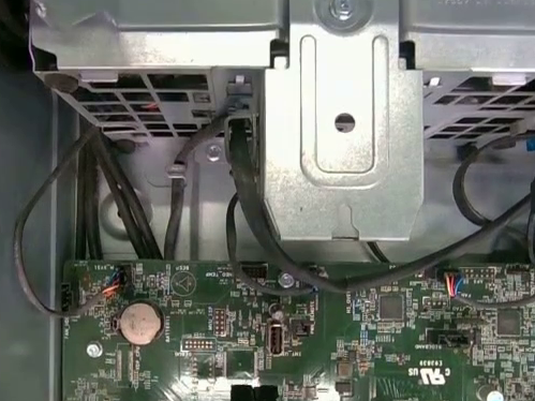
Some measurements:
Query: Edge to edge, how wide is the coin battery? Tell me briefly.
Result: Just about 0.9 in.
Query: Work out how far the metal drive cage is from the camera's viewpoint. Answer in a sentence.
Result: Its depth is about 5.0 in.
